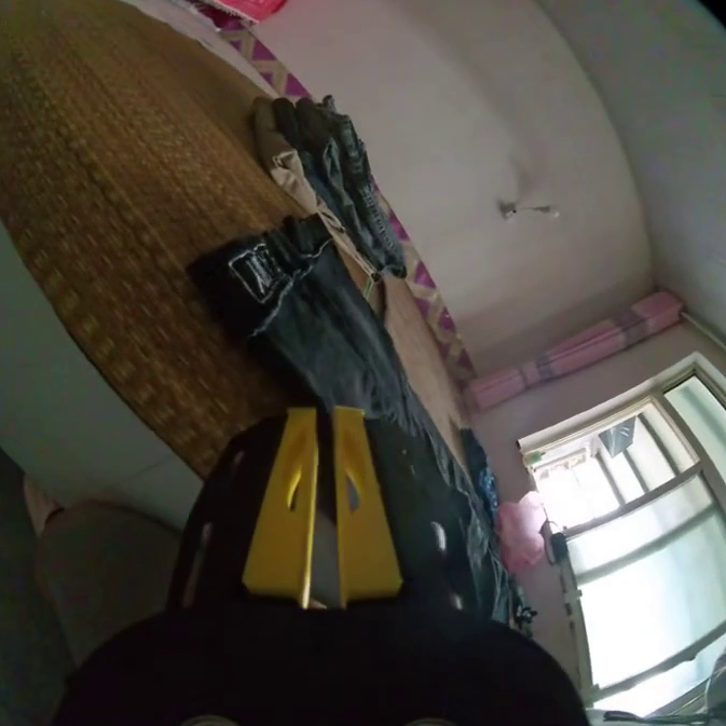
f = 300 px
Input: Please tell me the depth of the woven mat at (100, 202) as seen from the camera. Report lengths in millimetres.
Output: 136 mm.
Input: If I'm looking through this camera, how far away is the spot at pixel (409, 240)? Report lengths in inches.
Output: 94.4 in.
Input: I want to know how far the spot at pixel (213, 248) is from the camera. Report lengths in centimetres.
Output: 22.9 cm.
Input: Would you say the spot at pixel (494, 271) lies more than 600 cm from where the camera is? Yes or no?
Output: No.
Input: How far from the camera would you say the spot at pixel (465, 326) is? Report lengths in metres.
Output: 2.796 m.
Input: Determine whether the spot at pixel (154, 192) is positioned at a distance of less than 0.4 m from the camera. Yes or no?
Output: Yes.
